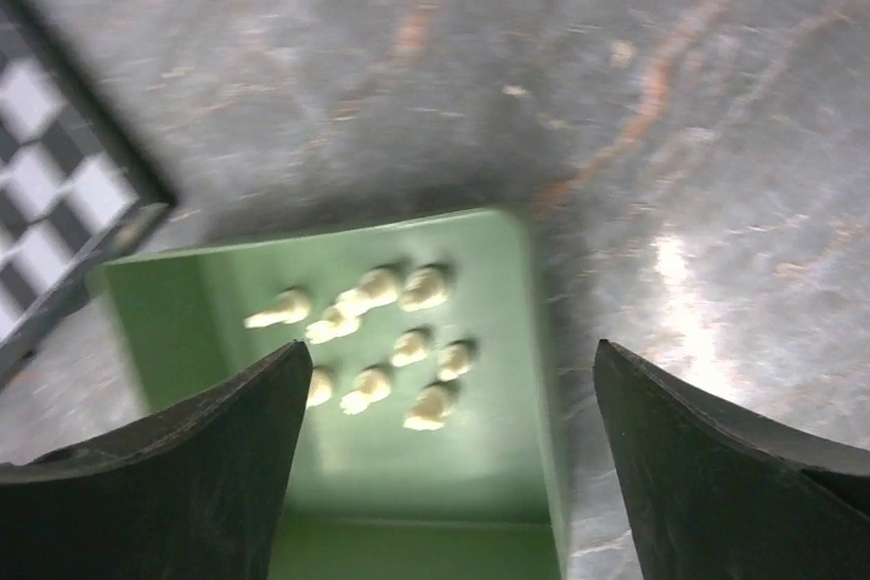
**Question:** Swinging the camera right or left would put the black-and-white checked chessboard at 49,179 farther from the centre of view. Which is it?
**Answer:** Right

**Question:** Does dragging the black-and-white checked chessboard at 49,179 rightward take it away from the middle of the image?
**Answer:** No

